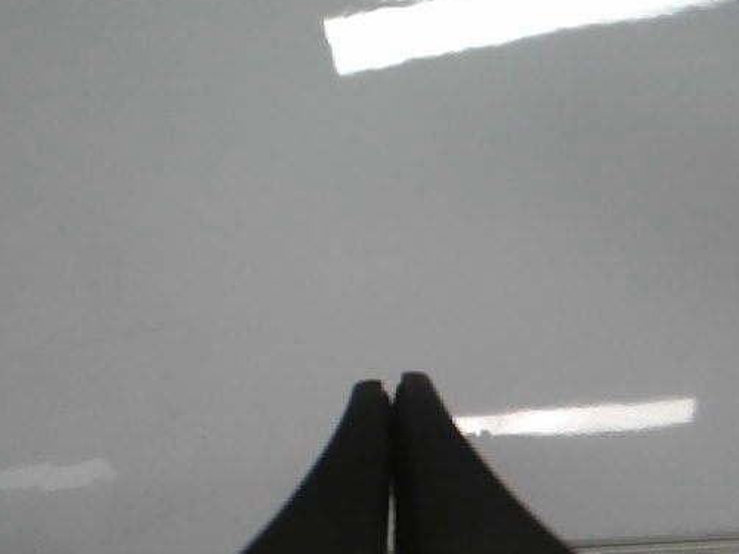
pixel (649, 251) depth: 27.0 cm
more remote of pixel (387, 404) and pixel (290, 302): pixel (290, 302)
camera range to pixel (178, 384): 29.7 cm
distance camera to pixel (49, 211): 32.3 cm
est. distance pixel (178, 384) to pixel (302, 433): 5.5 cm
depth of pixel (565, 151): 28.3 cm
